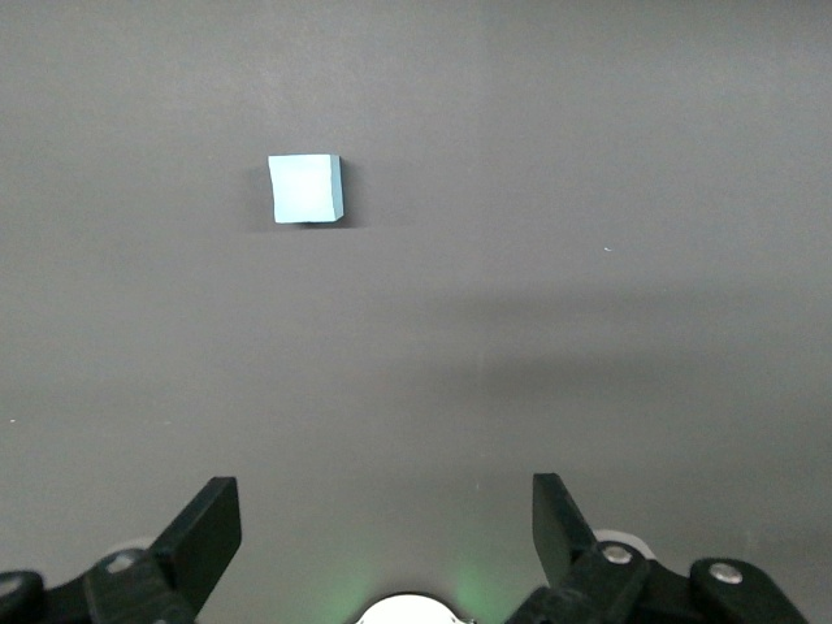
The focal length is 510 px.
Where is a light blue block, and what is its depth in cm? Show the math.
Position in the image: (304, 178)
Endpoints: (305, 155), (307, 222)
Size in pixels = sqrt((307 - 305)**2 + (222 - 155)**2) = 67 px
Real size ~ 6.2 cm
Distance from the camera = focal length * real size / size in pixels = 510 * 6.2 / 67 = 47.2 cm
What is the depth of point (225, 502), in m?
0.141
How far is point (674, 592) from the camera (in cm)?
10.1
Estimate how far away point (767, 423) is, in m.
0.608
